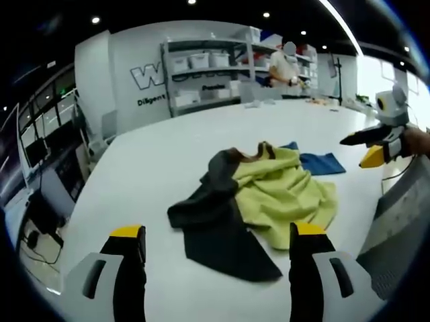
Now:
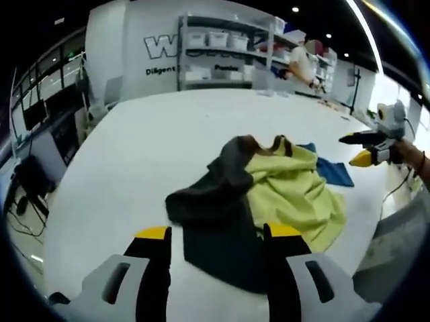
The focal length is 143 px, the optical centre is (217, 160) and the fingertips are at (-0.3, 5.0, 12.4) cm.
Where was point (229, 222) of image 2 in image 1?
[221, 222]
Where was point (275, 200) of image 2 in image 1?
[261, 198]
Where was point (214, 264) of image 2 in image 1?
[212, 259]
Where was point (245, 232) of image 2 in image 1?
[235, 229]
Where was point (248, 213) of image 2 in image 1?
[236, 213]
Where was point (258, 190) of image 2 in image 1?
[245, 192]
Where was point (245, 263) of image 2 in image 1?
[239, 255]
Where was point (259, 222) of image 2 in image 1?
[247, 219]
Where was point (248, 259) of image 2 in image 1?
[241, 251]
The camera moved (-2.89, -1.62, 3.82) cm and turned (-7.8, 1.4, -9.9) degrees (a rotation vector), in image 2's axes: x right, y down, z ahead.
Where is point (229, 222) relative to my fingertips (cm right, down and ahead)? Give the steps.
In image 1: (221, 222)
Lens distortion: small
With the camera's turn undone = (221, 222) rotated by (7.8, -1.4, 9.9) degrees = (209, 200)
Disparity in y = 200 − 222 = -22 px
Pixels from centre = 200 − 160 = 40 px
Depth = (focal length × move down − pixels from centre × move ahead) ÷ disparity = (143 × (-1.62) − 40 × 3.82) ÷ (-22) = (-231.66 − 152.8) ÷ (-22) = -384.46 ÷ (-22) = 17.5 cm
Right of the camera ≈ 1.6 cm
Down from the camera ≈ 8.1 cm
Offset = (right, down, depth) − fingertips = (1.6, 8.1, 17.5) − (-0.3, 5.0, 12.4) = (1.9, 3.1, 5.1) cm
Between the fingers? no
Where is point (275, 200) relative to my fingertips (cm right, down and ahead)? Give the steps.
In image 1: (261, 198)
Lens distortion: too large to triangulate
Depth ≈ 19.7 cm
Right of the camera ≈ 8.7 cm
Down from the camera ≈ 5.9 cm
Offset = (right, down, depth) − fingertips = (8.7, 5.9, 19.7) − (-0.3, 5.0, 12.4) = (9.0, 0.9, 7.3) cm
Between the fingers? no
